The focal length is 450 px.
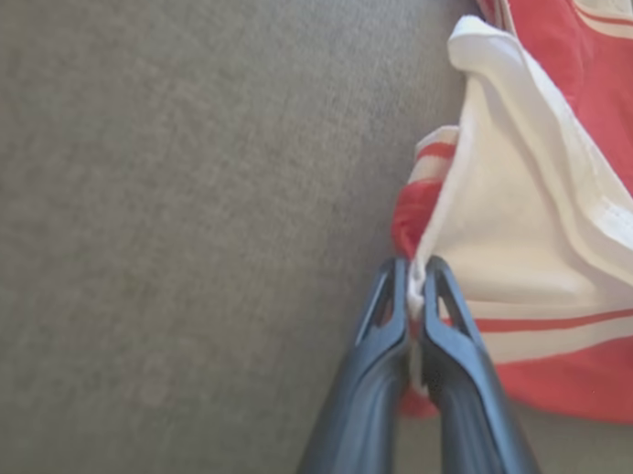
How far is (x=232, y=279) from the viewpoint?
11.3 centimetres

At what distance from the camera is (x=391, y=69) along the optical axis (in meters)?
0.151

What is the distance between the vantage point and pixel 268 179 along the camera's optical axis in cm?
12.1

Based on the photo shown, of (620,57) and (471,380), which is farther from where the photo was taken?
(620,57)

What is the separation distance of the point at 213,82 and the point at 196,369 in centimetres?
6.9

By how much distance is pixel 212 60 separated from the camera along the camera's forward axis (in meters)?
0.120

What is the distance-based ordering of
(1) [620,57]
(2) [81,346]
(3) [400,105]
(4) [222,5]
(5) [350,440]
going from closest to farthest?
1. (5) [350,440]
2. (2) [81,346]
3. (4) [222,5]
4. (3) [400,105]
5. (1) [620,57]

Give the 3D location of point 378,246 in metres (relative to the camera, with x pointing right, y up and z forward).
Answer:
(0.019, -0.003, 0.134)

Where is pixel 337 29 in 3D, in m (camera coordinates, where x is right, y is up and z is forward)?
(0.007, 0.066, 0.143)

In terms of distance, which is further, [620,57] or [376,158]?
[620,57]

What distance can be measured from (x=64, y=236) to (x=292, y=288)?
50 mm

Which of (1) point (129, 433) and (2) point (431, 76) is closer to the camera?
(1) point (129, 433)

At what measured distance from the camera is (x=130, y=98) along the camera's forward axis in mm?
109

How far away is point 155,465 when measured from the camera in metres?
0.102

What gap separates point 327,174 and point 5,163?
7.1 cm

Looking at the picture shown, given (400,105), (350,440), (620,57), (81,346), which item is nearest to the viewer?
(350,440)

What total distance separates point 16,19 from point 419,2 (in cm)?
12.9

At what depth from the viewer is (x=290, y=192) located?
124 mm

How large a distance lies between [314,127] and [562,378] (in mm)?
121

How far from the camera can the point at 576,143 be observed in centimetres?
12.4

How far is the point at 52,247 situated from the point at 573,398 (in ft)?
0.537

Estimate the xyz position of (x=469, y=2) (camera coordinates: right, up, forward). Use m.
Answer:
(0.067, 0.105, 0.188)

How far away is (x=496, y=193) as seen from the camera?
0.395ft
